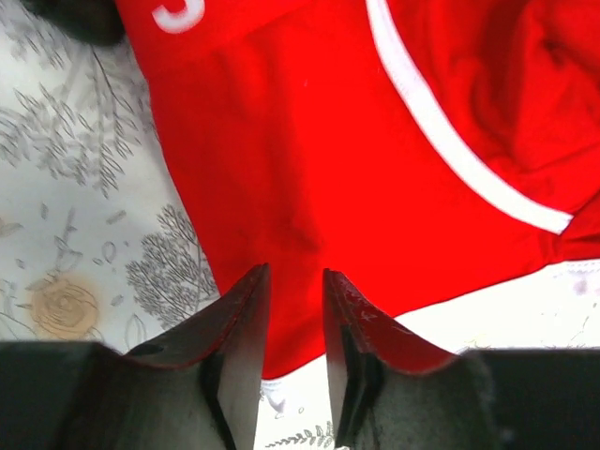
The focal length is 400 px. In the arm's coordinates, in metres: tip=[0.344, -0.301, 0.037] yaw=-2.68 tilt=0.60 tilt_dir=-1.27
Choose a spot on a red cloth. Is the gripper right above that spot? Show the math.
Red cloth: pixel (320, 185)
Going straight down, the gripper lands at: (291, 264)
Gap right in the picture ≈ 0.011 m
Gap up in the picture ≈ 0.034 m
Picture right, in the arm's axes = (cos(yaw), sin(yaw)) = (cos(-2.68), sin(-2.68)) = (-0.895, -0.445)
Picture up, in the arm's axes = (-sin(yaw), cos(yaw)) = (0.445, -0.895)
Move = gap right × picture right + gap up × picture up = 0.011 × (-0.895, -0.445) + 0.034 × (0.445, -0.895) = (0.005, -0.035) m
Goal = tip + move = (0.344, -0.301) + (0.005, -0.035) = (0.349, -0.336) m
Distance to move = √(0.005² + (-0.035)²) = 0.035 m
Lined up (within 0.02 m)? 0.035 ≥ 0.02, so no
